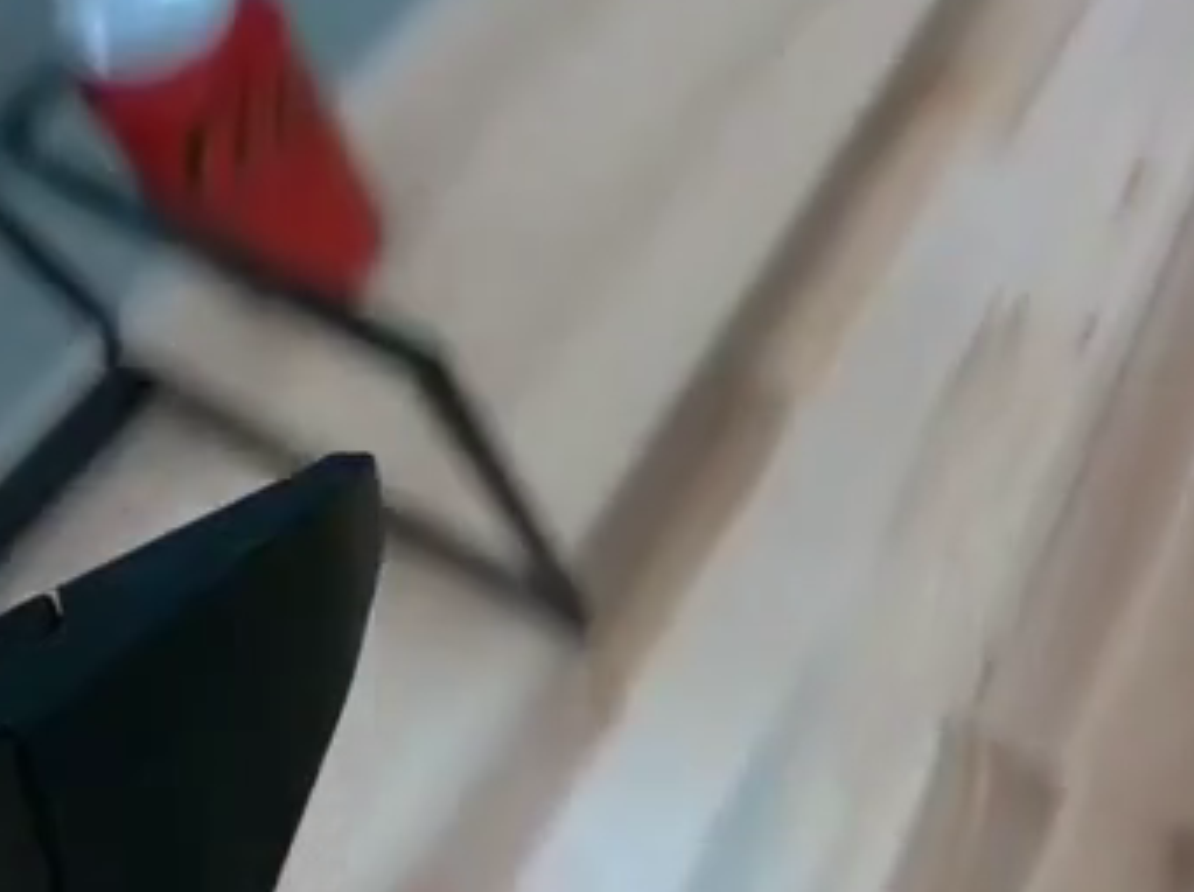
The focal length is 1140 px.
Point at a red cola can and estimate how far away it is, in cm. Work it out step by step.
Pixel: (197, 75)
Opposite edges: (130, 164), (313, 75)
Apparent size = sqrt((313 - 130)**2 + (164 - 75)**2) = 203 px
True size ~ 6.0 cm
Distance = focal length * true size / apparent size = 1140 * 6.0 / 203 = 33.7 cm
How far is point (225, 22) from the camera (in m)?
0.33
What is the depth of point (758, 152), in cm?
44.1
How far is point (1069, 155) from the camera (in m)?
0.48
